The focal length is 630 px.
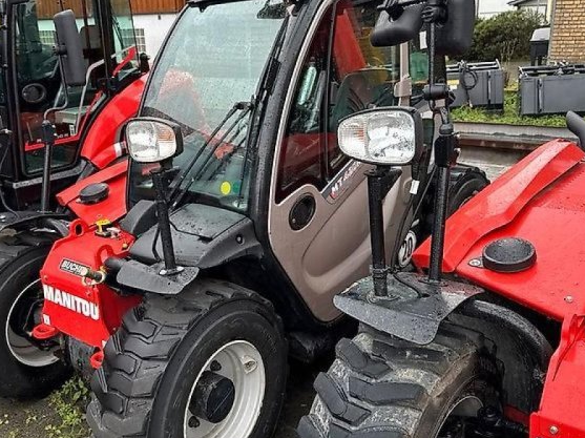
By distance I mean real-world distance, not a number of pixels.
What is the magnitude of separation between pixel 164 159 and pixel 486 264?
1215mm

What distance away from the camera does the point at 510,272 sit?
87.6 inches

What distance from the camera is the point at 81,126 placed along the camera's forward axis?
462cm

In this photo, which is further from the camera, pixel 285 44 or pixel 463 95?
pixel 463 95

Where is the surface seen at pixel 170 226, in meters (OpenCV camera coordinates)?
(-0.54, 0.03, 2.76)

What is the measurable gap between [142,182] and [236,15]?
3.22ft

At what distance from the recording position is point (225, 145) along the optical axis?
2951 mm

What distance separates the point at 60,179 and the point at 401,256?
2573mm

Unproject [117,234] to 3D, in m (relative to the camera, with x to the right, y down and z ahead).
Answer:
(-0.87, 0.08, 3.08)

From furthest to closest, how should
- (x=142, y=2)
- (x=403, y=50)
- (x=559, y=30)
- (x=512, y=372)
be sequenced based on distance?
(x=142, y=2) > (x=559, y=30) > (x=403, y=50) > (x=512, y=372)

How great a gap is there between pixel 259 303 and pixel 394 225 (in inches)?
42.9

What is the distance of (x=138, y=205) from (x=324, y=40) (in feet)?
4.04

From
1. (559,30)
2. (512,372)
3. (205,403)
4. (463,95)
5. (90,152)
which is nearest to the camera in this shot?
(512,372)

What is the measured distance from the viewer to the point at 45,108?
447 cm

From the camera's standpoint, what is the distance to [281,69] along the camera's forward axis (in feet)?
9.27

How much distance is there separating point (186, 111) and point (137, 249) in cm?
78

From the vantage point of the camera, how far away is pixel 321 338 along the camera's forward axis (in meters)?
3.24

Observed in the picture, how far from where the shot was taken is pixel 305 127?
2.98 metres

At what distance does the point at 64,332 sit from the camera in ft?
9.96

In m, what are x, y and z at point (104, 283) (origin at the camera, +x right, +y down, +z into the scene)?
(-0.86, 0.29, 2.83)

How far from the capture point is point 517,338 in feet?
6.96

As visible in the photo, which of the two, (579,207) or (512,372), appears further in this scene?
(579,207)

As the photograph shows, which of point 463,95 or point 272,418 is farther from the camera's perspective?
point 463,95
